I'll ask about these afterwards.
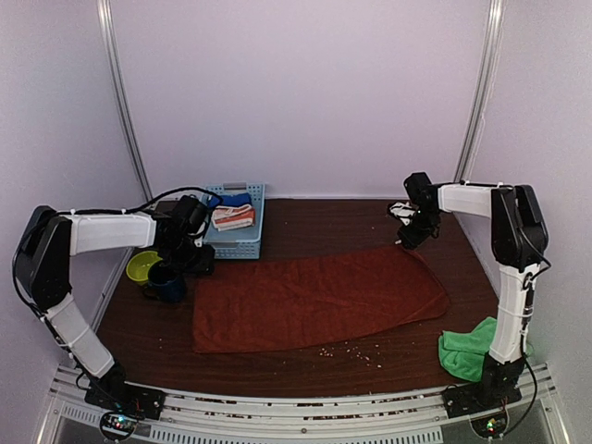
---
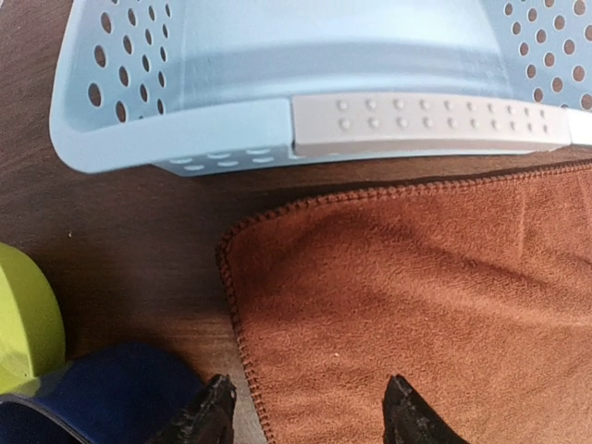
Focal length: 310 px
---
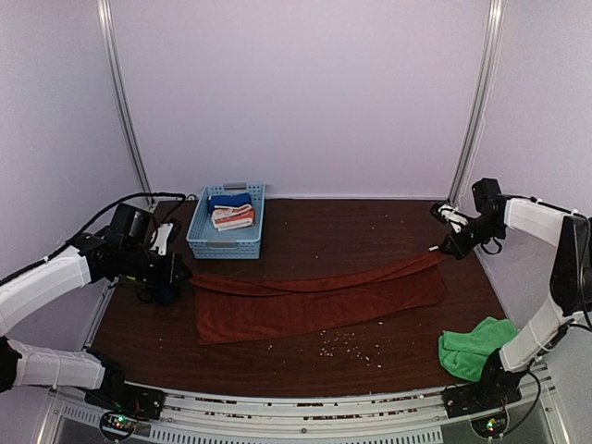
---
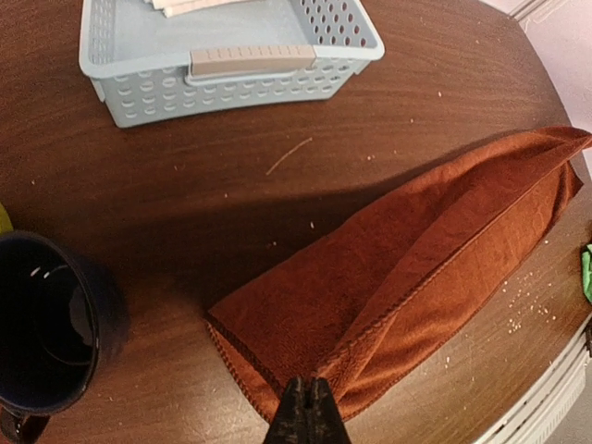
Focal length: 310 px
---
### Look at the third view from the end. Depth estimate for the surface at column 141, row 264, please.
about 14.7 cm

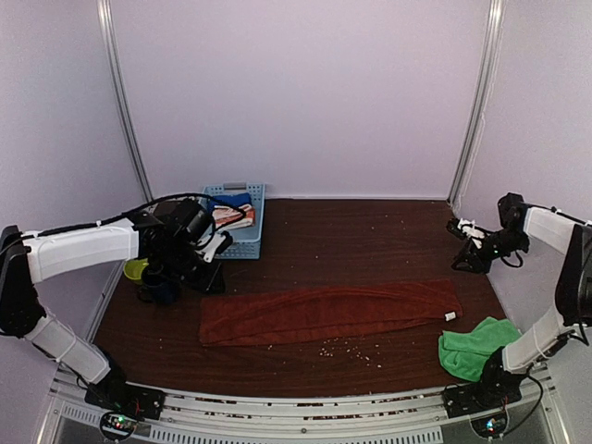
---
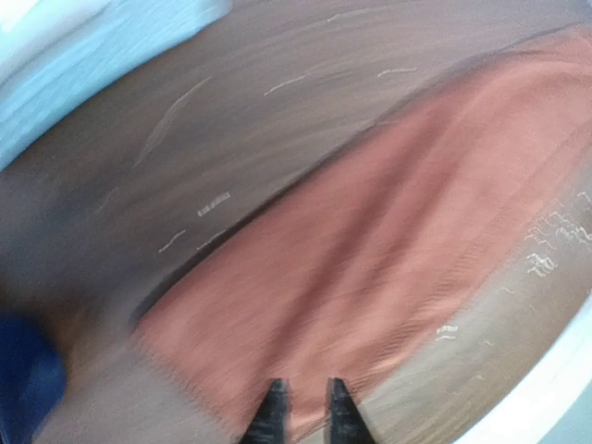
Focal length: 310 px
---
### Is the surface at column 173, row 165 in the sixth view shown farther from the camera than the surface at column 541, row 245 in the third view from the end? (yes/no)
no

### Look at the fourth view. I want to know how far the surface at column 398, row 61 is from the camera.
about 32.6 cm

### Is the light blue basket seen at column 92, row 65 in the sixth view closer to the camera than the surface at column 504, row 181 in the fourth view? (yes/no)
yes

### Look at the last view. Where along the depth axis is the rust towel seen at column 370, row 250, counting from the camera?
about 19.8 cm

